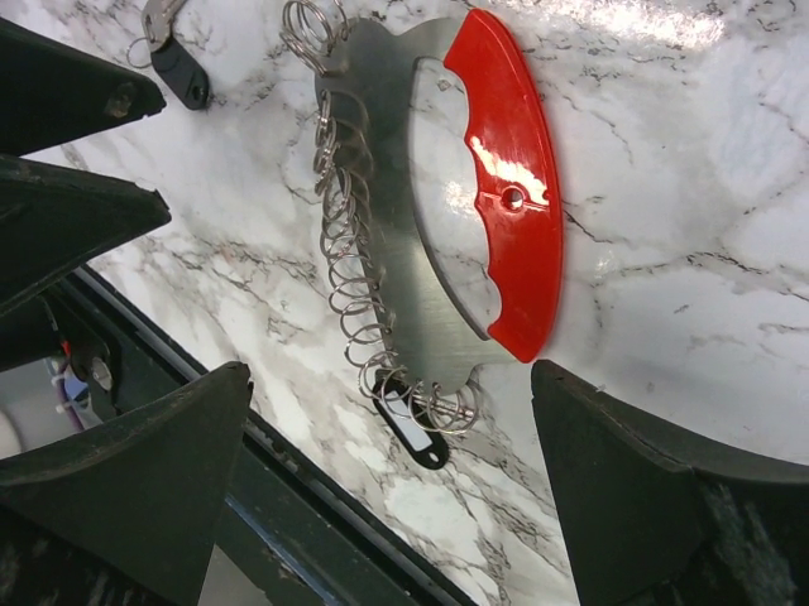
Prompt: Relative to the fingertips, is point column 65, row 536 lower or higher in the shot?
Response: lower

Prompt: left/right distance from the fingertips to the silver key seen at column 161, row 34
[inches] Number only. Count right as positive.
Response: -4.6

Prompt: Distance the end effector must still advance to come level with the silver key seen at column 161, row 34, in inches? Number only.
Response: 7.3

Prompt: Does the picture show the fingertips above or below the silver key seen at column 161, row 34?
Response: below

